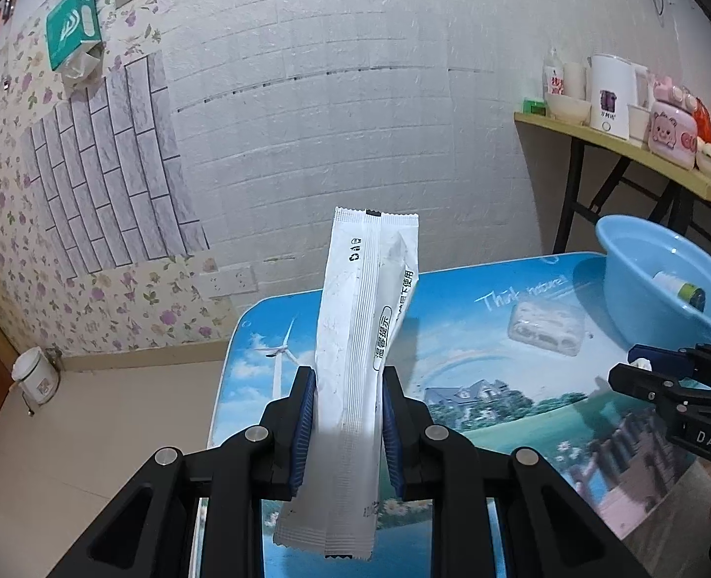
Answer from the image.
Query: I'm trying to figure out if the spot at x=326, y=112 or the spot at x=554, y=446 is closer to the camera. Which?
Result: the spot at x=554, y=446
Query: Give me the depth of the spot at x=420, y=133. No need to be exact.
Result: around 687 millimeters
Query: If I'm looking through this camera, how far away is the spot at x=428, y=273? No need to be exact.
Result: around 382 millimeters
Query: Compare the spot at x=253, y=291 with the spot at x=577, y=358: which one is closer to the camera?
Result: the spot at x=577, y=358
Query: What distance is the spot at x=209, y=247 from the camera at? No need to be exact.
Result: around 794 millimeters
